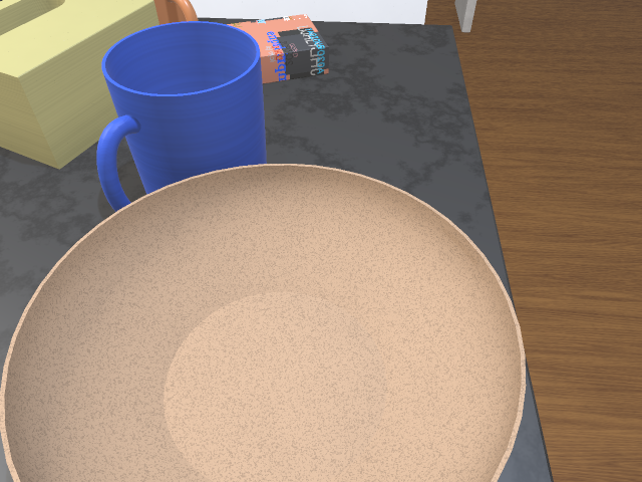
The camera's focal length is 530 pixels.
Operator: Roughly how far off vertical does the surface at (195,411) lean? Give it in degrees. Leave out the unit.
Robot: 90
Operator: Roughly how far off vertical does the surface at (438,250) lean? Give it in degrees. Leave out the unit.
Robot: 30
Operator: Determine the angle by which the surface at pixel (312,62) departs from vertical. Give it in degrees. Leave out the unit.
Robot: 0
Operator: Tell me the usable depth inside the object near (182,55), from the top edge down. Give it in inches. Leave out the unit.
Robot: 4.0
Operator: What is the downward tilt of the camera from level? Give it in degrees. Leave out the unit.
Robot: 46
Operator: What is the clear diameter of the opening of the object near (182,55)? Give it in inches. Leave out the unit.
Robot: 3.3
